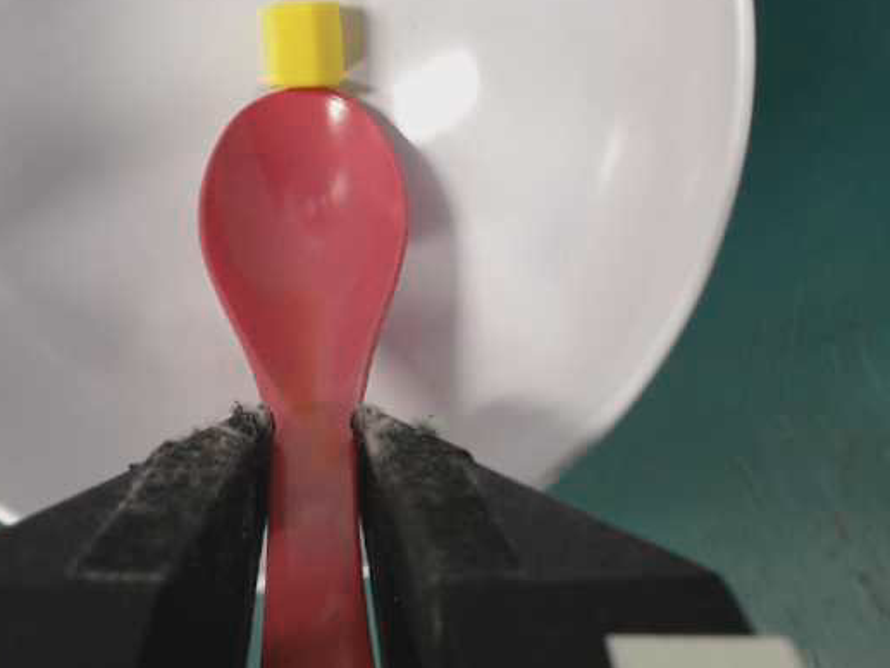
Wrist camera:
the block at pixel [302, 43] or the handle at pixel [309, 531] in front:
The handle.
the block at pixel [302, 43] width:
1.4 cm.
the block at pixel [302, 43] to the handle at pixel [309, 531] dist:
9.8 cm.
